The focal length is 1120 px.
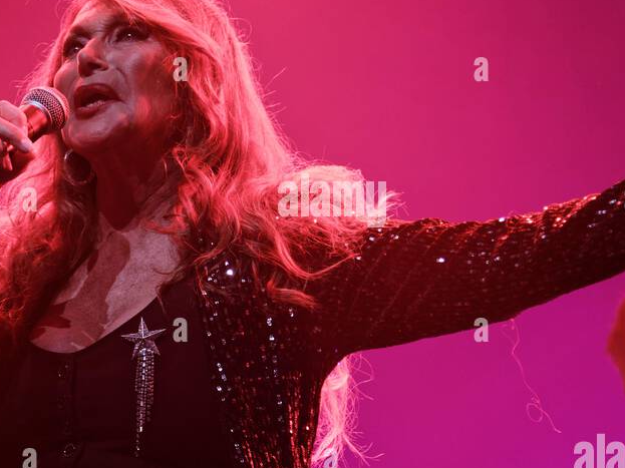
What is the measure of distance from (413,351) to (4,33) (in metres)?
1.07

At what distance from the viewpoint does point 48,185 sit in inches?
72.0

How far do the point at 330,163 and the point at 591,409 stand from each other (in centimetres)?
69

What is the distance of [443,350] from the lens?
221cm

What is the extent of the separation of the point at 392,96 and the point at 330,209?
26.5 inches

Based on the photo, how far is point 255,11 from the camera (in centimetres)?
229

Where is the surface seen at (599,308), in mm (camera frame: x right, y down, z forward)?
(572, 148, 2213)

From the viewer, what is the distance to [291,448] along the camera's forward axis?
1.47m

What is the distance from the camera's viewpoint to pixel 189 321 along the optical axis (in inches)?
58.4

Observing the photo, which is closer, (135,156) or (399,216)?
(135,156)

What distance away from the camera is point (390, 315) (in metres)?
1.50

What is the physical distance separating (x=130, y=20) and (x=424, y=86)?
735mm

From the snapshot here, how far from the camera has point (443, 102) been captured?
7.37ft

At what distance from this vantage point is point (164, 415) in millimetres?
1441

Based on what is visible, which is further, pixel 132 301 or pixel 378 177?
pixel 378 177

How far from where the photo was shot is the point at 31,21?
2348 mm

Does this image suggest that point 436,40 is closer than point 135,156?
No

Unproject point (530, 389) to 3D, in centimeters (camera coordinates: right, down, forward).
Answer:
(42, 30, 216)

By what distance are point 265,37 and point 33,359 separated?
3.22ft

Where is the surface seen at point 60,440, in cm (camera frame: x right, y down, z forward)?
(-33, 27, 148)

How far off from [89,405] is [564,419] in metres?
1.03
